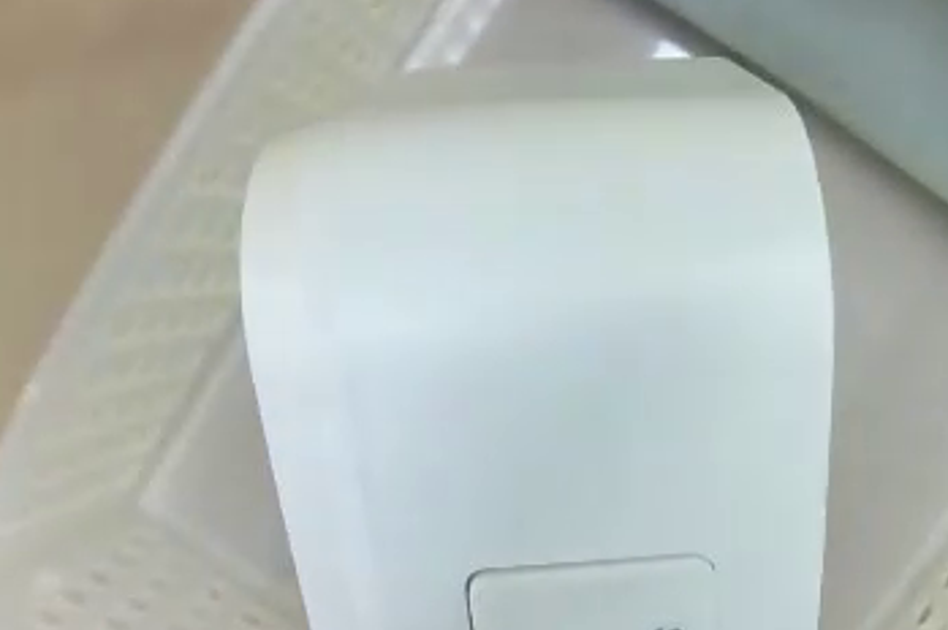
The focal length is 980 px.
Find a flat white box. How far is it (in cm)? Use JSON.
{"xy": [541, 471], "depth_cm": 7.7}
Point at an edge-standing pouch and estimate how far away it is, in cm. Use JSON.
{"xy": [867, 93], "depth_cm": 20.6}
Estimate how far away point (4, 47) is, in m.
0.240
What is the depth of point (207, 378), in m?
0.246
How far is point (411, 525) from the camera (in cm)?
7.8
